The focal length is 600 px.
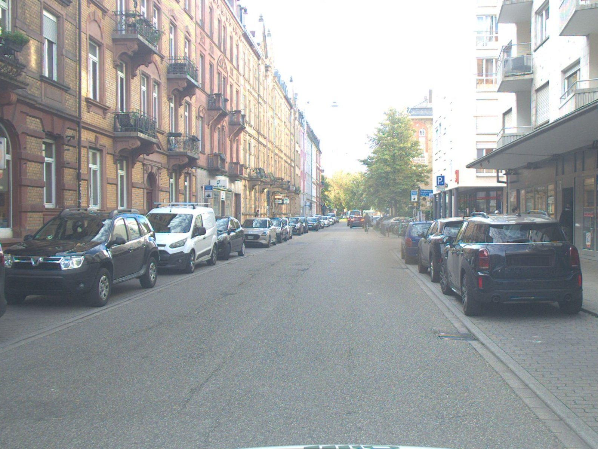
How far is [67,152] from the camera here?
64.7 feet

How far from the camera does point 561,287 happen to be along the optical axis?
8.92m

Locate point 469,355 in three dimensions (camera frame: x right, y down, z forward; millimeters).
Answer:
(1939, 1417, 6813)

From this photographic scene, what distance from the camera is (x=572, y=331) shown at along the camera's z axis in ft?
26.6

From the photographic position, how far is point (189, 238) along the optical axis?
55.2ft

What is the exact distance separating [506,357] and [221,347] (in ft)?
10.7

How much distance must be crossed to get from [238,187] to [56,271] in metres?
36.6

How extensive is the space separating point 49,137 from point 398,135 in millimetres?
48702

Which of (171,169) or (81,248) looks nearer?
(81,248)

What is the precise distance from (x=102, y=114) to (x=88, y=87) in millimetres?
1305

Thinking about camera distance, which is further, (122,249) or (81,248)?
(122,249)

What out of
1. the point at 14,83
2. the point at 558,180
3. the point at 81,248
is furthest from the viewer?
the point at 558,180

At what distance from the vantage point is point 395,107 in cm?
6332

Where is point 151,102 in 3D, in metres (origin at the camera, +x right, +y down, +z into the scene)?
(-6.66, -5.23, 27.47)

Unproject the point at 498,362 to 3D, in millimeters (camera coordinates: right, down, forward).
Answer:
(2168, 1423, 6493)

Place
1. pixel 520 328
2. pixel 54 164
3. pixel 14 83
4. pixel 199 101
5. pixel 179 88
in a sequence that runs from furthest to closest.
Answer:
pixel 199 101 → pixel 179 88 → pixel 54 164 → pixel 14 83 → pixel 520 328

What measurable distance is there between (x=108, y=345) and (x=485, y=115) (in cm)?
3780

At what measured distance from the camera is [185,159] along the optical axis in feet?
97.7

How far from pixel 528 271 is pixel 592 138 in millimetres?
9798

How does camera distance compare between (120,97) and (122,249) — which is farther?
(120,97)

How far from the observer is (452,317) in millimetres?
9510

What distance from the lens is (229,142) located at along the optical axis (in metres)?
43.5

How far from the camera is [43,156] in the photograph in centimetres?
1820
